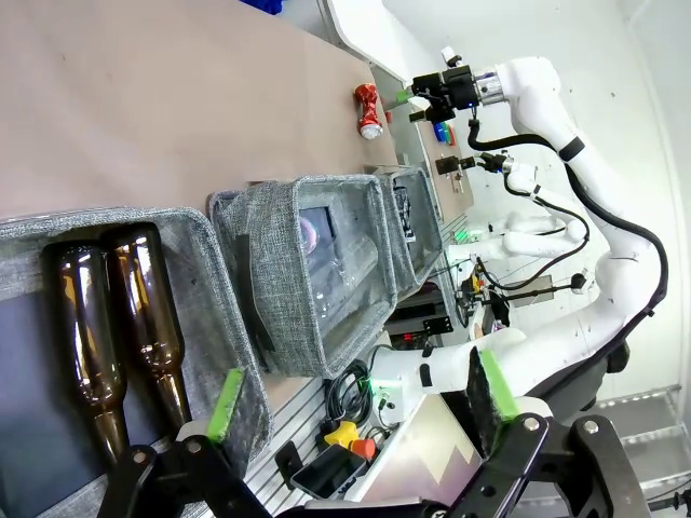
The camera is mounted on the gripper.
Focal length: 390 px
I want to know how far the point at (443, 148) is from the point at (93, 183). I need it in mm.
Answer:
2201 mm
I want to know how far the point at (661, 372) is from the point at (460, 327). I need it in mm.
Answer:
2815 mm
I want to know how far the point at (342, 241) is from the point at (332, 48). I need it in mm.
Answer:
486 mm
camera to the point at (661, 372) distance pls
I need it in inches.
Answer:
116.6 in
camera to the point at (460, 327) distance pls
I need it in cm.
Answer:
211.3 cm
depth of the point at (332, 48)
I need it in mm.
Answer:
805 mm
